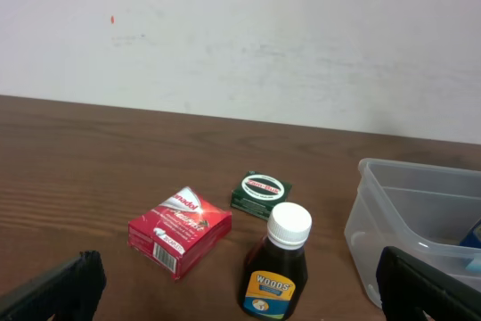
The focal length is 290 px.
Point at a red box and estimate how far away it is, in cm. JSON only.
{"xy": [175, 233], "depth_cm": 28.1}
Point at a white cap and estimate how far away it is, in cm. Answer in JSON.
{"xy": [289, 221], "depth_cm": 20.4}
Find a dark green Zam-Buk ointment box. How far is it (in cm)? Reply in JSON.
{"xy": [262, 191], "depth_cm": 37.2}
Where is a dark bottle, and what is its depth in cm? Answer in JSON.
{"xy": [273, 276], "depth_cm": 22.1}
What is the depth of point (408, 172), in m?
0.317
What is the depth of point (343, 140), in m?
0.597
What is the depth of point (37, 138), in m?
0.467
